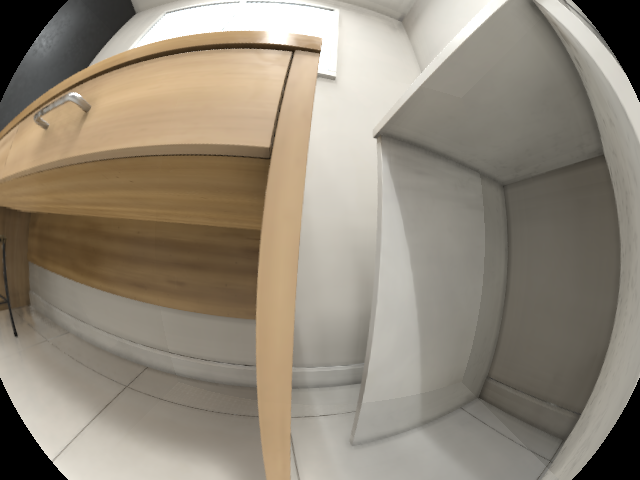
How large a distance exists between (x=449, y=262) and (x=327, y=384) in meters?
0.660

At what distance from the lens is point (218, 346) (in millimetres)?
655

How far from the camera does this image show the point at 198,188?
22.5 cm

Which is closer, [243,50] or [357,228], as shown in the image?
[243,50]

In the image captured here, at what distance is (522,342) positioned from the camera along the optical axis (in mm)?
410

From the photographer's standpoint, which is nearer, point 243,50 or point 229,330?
point 243,50

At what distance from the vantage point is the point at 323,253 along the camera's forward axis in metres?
0.766

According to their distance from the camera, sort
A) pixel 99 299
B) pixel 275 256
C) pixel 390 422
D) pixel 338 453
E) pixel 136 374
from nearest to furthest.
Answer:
pixel 275 256 → pixel 338 453 → pixel 390 422 → pixel 136 374 → pixel 99 299

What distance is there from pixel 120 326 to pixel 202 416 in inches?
21.32

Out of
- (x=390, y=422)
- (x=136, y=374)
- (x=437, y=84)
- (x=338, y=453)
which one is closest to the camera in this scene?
(x=437, y=84)

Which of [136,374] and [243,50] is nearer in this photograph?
[243,50]

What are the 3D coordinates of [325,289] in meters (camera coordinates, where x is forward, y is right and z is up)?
(0.758, 0.020, -0.182)

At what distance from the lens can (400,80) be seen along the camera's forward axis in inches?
37.08

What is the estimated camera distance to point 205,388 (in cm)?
56.7

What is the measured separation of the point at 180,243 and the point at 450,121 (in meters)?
0.879

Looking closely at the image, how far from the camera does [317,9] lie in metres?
0.881

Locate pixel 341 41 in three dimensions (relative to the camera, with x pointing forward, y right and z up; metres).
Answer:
(0.886, 0.134, 1.236)

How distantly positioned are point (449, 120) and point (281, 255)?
0.458 m

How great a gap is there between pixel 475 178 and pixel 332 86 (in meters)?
0.771

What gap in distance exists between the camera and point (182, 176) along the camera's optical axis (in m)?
0.182

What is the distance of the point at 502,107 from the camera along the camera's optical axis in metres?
0.241

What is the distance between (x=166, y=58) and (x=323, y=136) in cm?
74.8

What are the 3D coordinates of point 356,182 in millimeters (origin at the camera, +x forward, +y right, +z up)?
(816, 147, 232)
